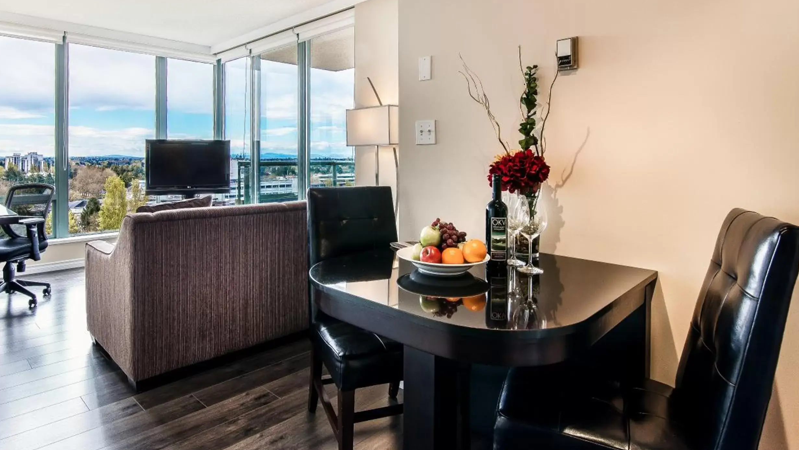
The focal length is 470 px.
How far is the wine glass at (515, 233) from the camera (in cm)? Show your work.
Edges: (517, 194), (518, 260)
Real size ≈ 23.0 cm
Apparent size = sqrt((518 - 517)^2 + (260 - 194)^2) = 66 px
Distance = focal length * real size / apparent size = 470 * 23.0 / 66 = 163.8 cm
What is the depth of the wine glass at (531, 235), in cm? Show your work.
Edges: (533, 195), (533, 274)
Real size ≈ 27.4 cm
Apparent size = 274 - 195 = 79 px
Distance = focal length * real size / apparent size = 470 * 27.4 / 79 = 163.0 cm
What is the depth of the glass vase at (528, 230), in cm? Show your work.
Edges: (529, 192), (531, 262)
Real size ≈ 24.6 cm
Apparent size = sqrt((531 - 529)^2 + (262 - 192)^2) = 70 px
Distance = focal length * real size / apparent size = 470 * 24.6 / 70 = 165.2 cm
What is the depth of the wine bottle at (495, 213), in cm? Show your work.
Edges: (497, 174), (496, 262)
Real size ≈ 29.8 cm
Apparent size = sqrt((497 - 496)^2 + (262 - 174)^2) = 88 px
Distance = focal length * real size / apparent size = 470 * 29.8 / 88 = 159.2 cm
